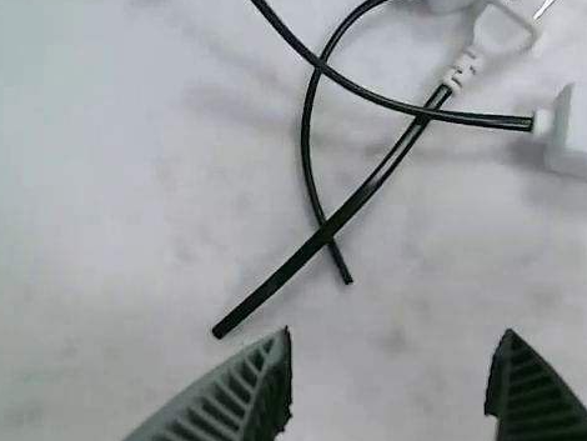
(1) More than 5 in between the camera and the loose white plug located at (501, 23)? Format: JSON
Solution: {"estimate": true}
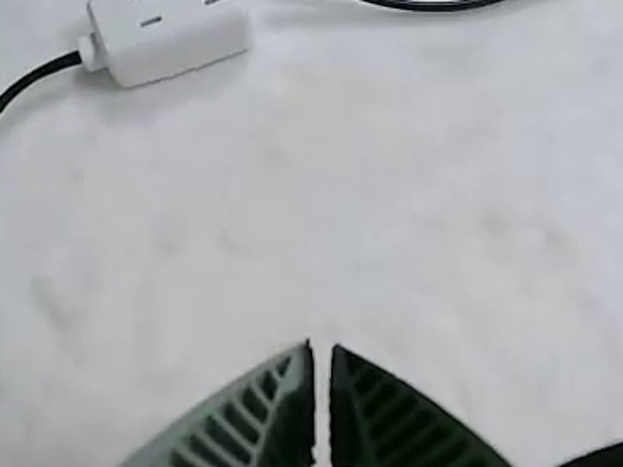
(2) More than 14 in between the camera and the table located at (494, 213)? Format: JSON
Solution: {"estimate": false}
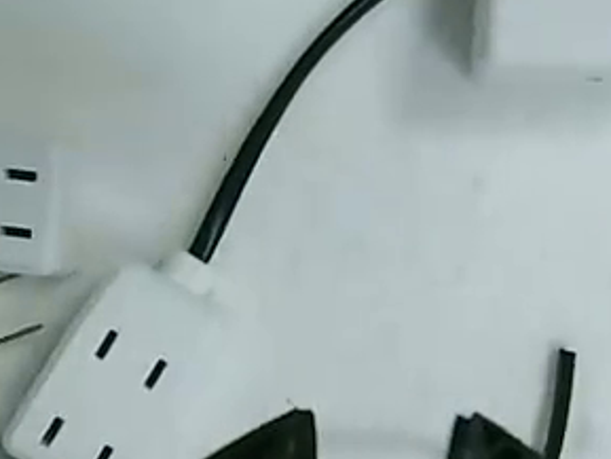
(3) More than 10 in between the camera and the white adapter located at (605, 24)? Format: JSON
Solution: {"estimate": false}
